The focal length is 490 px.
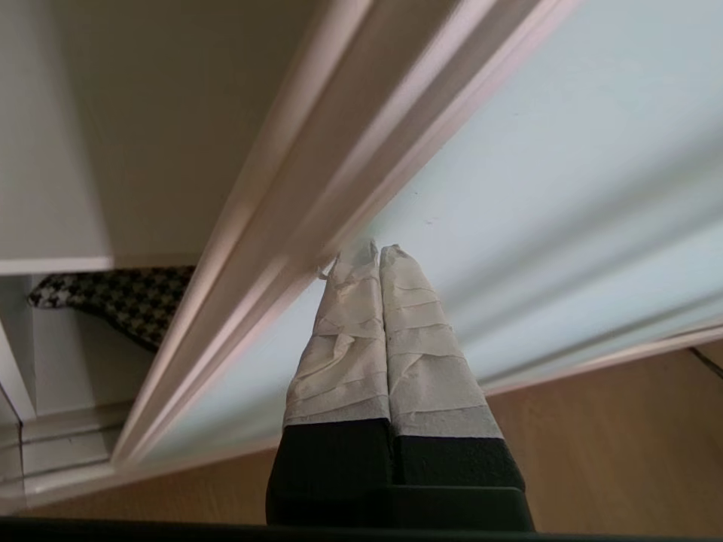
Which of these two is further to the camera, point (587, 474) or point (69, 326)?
point (587, 474)

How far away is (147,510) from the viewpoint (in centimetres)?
73.4

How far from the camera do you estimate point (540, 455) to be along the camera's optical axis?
114.8 centimetres

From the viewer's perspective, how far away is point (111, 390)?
0.711 metres

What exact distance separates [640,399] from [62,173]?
5.066 feet

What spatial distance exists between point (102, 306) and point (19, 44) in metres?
0.482

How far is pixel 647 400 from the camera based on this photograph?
1.443m

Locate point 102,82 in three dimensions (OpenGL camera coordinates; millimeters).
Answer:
(-191, 139, -349)

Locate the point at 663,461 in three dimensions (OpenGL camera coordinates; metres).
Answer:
(0.798, -0.506, -1.356)

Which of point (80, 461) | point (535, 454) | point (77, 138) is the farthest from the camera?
point (535, 454)

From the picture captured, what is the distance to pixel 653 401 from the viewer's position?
4.760 feet

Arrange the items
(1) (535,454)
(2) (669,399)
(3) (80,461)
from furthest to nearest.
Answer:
(2) (669,399) > (1) (535,454) > (3) (80,461)

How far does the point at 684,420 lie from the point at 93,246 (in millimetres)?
1669

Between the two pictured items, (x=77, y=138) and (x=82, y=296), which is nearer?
(x=77, y=138)

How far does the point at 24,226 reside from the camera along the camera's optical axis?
0.285m

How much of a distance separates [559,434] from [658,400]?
0.453 metres

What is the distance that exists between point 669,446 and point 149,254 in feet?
5.046

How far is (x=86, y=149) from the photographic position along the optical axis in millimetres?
322

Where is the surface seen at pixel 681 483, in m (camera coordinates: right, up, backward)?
(0.839, -0.562, -1.348)

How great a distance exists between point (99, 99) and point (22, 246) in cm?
12.7

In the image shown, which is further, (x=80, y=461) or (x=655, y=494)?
(x=655, y=494)

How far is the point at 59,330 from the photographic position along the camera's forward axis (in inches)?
27.65

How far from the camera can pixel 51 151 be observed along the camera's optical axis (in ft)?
1.021
